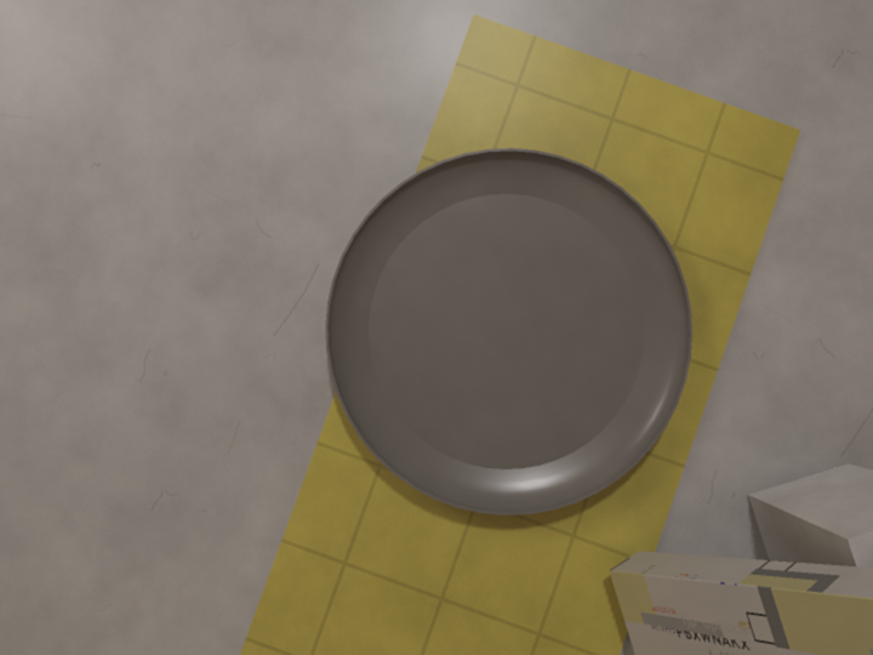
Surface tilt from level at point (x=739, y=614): 55 deg
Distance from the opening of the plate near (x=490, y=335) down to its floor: 1.4 centimetres
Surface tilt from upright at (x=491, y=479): 70 deg
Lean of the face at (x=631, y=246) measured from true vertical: 70 deg
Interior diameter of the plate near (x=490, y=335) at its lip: 19.8 centimetres
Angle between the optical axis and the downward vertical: 2 deg
